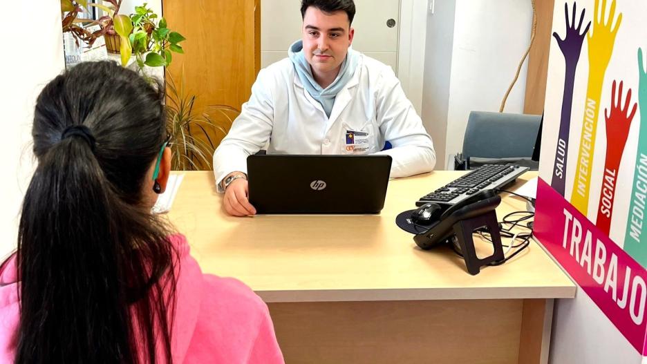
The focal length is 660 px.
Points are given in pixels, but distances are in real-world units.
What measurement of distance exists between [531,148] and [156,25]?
163cm

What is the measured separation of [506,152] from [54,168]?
91.2 inches

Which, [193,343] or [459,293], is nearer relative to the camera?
[193,343]

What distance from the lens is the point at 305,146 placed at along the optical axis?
2596 millimetres

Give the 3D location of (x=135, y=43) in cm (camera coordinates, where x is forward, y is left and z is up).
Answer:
(227, 65, 48)

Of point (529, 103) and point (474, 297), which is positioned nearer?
point (474, 297)

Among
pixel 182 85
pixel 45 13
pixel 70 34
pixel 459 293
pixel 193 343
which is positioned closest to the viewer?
pixel 193 343

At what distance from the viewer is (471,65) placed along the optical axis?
150 inches

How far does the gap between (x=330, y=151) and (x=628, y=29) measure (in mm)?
1509

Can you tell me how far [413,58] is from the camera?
15.0ft

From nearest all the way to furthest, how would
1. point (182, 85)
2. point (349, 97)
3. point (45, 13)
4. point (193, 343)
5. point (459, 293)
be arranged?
point (193, 343)
point (459, 293)
point (45, 13)
point (349, 97)
point (182, 85)

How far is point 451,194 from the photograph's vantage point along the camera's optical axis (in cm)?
191

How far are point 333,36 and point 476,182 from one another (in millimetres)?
811

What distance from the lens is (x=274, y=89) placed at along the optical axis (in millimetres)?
2529

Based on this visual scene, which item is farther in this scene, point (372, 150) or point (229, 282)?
point (372, 150)

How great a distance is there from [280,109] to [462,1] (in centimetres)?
166

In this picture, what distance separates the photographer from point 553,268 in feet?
5.06

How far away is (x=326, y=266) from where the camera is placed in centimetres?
152

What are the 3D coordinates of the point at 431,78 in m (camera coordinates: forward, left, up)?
(4.34, -0.71, 0.68)

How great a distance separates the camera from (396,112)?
2.55 m

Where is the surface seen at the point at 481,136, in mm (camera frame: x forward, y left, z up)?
(2797, -671, 194)

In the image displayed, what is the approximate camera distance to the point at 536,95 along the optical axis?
364cm

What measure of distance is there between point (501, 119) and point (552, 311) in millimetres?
1365
